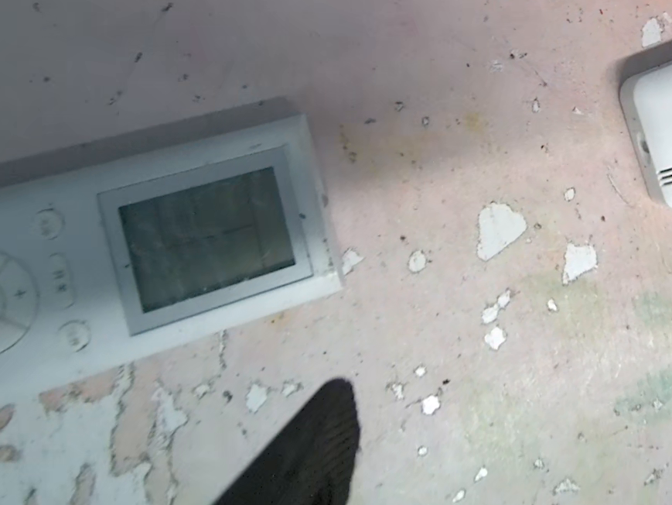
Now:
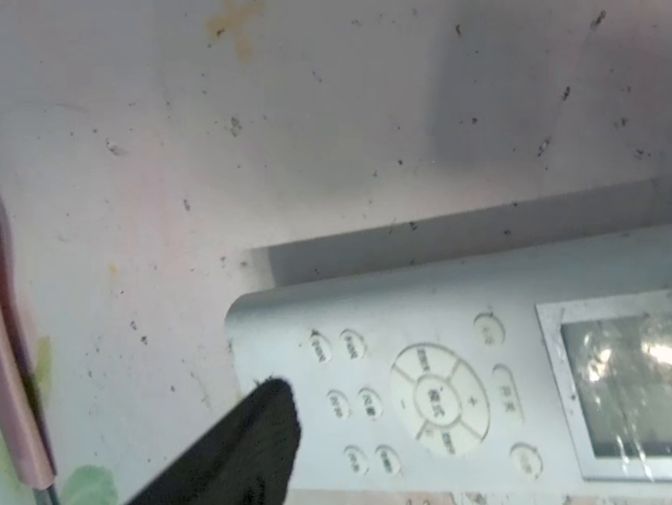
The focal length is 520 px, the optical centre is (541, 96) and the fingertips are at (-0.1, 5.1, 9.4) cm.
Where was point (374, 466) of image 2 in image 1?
out of view
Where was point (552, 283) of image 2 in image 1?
[114, 180]
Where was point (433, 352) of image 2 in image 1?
out of view
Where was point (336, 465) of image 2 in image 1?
out of view
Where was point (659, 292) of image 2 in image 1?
[204, 168]
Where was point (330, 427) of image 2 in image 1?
out of view
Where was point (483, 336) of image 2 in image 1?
[41, 229]
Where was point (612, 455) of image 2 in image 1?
[159, 306]
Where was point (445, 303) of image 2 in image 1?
[1, 209]
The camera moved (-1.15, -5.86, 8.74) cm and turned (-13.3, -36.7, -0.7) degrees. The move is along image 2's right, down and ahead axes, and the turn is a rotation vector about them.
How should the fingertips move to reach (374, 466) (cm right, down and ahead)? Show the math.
Match in image 1: out of view, so can't triangulate
Depth ≈ 13.8 cm
Right of the camera ≈ -4.4 cm
Down from the camera ≈ 9.1 cm
Offset = (right, down, depth) - fingertips = (-4.4, 9.1, 13.8) - (-0.1, 5.1, 9.4) = (-4.3, 4.0, 4.4) cm
Is that point where the fingertips would close? no
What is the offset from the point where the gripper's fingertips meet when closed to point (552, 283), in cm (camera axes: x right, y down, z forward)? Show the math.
Match in image 1: (114, 180)
Lens distortion: small
Corrected for the turn = (114, 180) rotated by (13.3, 36.7, 0.7) degrees = (519, 47)
Shift in y = 47 - 283 = -236 px
Pixels from centre = 47 - 96 = -49 px
Depth = (focal length · move down - pixels from centre · move ahead) / shift = (520 · (-5.86) - (-49) · 8.74) / (-236) = (-3047.2 - (-428.26)) / (-236) = -2618.94 / (-236) = 11.1 cm
Right of the camera ≈ 0.2 cm
Down from the camera ≈ 3.7 cm
Offset = (right, down, depth) - fingertips = (0.2, 3.7, 11.1) - (-0.1, 5.1, 9.4) = (0.3, -1.4, 1.7) cm
Is that point where the fingertips would close? no
